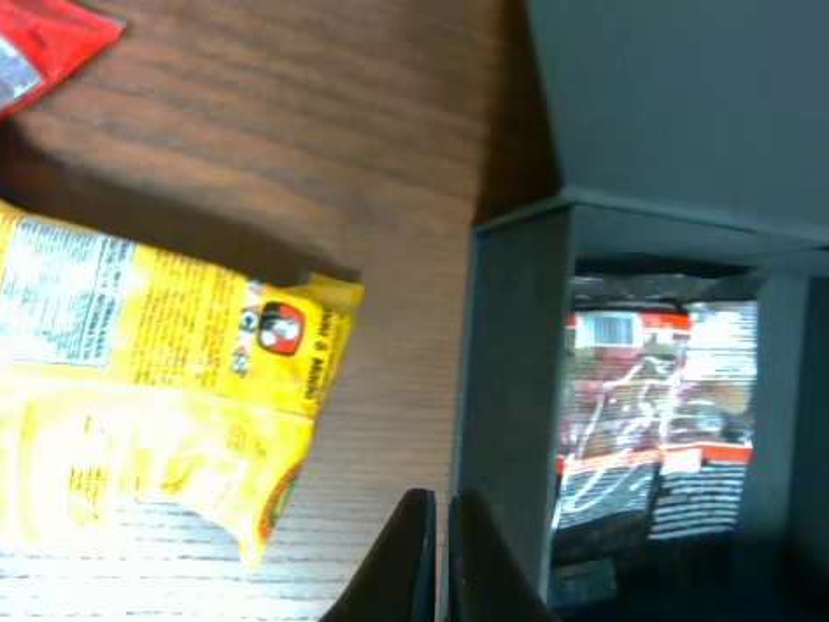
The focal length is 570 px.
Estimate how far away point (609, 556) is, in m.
0.27
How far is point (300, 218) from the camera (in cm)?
22.9
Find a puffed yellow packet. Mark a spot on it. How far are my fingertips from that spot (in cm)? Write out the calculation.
Where the fingertips would meet: at (432, 518), depth ≈ 9.5 cm
Puffed yellow packet: at (106, 375), depth ≈ 16.2 cm
Forward = object depth − fingertip depth = 16.2 − 9.5 = 6.7 cm
Right of the fingertips ≈ -9.4 cm
Down from the fingertips ≈ -1.7 cm
Straight-line distance = √(forward² + right² + down²) = √(6.7² + (-9.4)² + (-1.7)²) = 11.7 cm
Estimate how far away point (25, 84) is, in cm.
17.7
